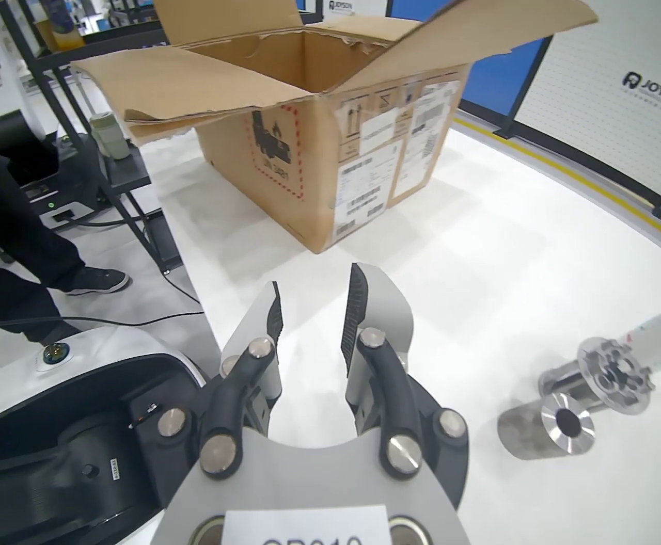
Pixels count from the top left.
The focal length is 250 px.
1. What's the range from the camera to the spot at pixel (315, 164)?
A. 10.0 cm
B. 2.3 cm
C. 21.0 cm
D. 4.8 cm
C. 21.0 cm
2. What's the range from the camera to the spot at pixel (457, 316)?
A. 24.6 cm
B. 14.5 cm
A. 24.6 cm
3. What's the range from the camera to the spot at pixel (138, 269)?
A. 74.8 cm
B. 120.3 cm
B. 120.3 cm
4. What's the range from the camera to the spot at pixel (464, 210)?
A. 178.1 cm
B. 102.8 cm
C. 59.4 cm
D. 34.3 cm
D. 34.3 cm
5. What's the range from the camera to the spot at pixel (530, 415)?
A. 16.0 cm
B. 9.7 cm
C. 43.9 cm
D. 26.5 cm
A. 16.0 cm
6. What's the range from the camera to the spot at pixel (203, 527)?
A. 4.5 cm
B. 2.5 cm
A. 4.5 cm
